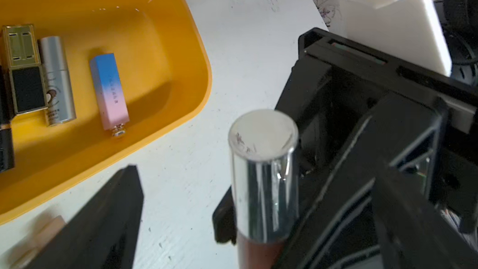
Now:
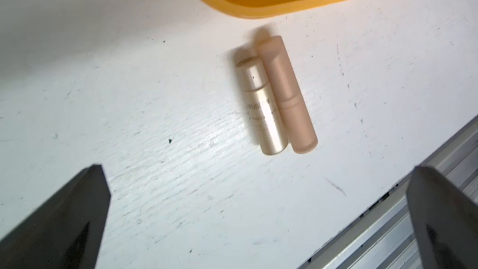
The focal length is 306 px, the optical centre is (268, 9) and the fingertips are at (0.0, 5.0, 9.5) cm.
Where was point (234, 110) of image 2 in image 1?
out of view
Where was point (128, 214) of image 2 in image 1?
out of view
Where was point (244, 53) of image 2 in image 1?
[22, 249]
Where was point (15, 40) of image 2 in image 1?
out of view
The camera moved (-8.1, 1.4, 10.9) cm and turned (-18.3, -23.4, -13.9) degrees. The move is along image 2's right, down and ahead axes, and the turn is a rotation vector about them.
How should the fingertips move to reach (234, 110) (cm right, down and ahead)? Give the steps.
In image 1: out of view, so can't triangulate
Estimated depth ≈ 22.1 cm
Right of the camera ≈ -2.5 cm
Down from the camera ≈ 6.8 cm
From the fingertips = (right, down, depth) − fingertips = (-2.5, 6.8, 22.1) − (0.0, 5.0, 9.5) = (-2.5, 1.8, 12.6) cm
Between the fingers? no
